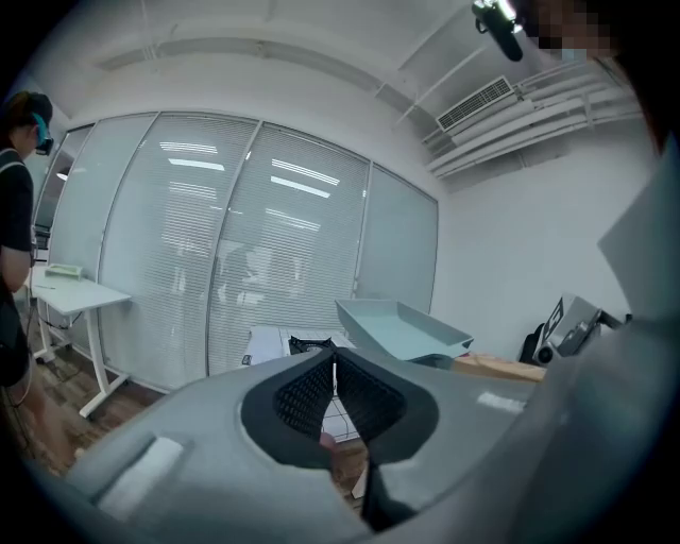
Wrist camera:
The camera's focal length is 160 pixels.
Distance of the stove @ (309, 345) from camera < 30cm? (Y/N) N.
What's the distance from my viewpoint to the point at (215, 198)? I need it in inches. It's about 34.6in away.
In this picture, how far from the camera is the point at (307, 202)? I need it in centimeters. 115.1cm or so.
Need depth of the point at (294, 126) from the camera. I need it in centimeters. Roughly 106.7cm.
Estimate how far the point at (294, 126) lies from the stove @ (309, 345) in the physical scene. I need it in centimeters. Best guess: 162.4cm.
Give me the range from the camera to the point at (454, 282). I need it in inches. I'd estimate 65.2in.
